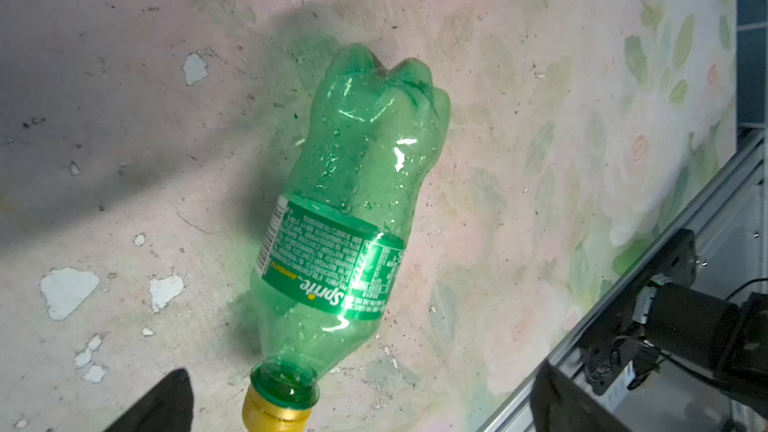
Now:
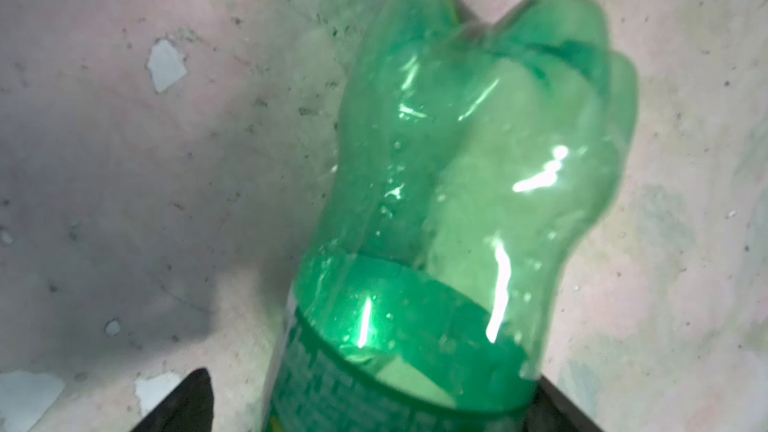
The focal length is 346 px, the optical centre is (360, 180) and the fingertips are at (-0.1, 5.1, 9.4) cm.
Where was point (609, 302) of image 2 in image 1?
[459, 242]
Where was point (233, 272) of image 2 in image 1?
[225, 205]
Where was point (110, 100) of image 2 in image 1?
[157, 86]
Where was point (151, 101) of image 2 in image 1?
[183, 90]
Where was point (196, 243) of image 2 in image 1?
[202, 184]
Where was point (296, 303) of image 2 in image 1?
[287, 200]
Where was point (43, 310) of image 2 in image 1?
[92, 224]
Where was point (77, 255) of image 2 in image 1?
[122, 186]
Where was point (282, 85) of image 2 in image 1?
[264, 88]
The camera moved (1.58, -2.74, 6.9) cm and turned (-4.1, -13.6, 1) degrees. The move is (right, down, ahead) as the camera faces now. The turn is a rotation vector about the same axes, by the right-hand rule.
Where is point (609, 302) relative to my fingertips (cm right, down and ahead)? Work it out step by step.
Match in image 1: (459, 242)
Lens distortion: small
With the camera's turn undone = (459, 242) rotated by (4.1, 13.6, -1) degrees = (556, 219)
Parallax in y = 219 − 302 = -83 px
Pixels from centre = 219 − 180 = 39 px
Depth = (focal length × move down − pixels from centre × move ahead) / parallax = (346 × (-2.74) − 39 × 6.9) / (-83) = (-948.04 − 269.1) / (-83) = -1217.14 / (-83) = 14.7 cm
Right of the camera ≈ 10.6 cm
Down from the camera ≈ 4.8 cm
From the fingertips = (right, down, depth) − fingertips = (10.6, 4.8, 14.7) − (-0.1, 5.1, 9.4) = (10.7, -0.3, 5.3) cm
If I closed now, would that point be between the fingertips? no
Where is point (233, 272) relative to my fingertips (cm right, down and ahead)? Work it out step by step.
Match in image 1: (225, 205)
Lens distortion: small
With the camera's turn undone = (225, 205) rotated by (4.1, 13.6, -1) degrees = (314, 181)
Parallax in y = 181 − 272 = -91 px
Pixels from centre = 181 − 180 = 1 px
Depth = (focal length × move down − pixels from centre × move ahead) / parallax = (346 × (-2.74) − 1 × 6.9) / (-91) = (-948.04 − 6.9) / (-91) = -954.94 / (-91) = 10.5 cm
Right of the camera ≈ -3.8 cm
Down from the camera ≈ 2.6 cm
From the fingertips = (right, down, depth) − fingertips = (-3.8, 2.6, 10.5) − (-0.1, 5.1, 9.4) = (-3.7, -2.5, 1.1) cm
If I closed now, would that point be between the fingertips? no
